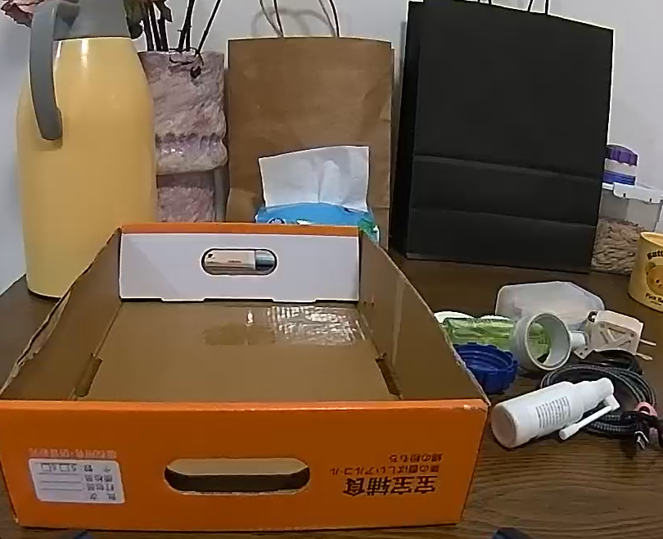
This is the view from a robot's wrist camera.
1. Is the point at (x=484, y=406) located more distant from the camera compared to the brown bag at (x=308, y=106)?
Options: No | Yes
No
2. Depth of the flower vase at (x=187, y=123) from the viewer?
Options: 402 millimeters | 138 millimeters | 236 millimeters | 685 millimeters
685 millimeters
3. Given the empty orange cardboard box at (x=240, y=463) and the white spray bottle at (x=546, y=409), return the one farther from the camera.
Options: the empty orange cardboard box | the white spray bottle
the white spray bottle
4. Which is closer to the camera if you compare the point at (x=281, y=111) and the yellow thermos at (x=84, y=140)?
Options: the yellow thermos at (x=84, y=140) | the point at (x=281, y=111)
the yellow thermos at (x=84, y=140)
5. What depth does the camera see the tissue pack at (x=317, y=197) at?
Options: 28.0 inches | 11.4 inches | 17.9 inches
28.0 inches
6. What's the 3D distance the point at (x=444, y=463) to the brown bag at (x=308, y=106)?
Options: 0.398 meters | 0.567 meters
0.567 meters
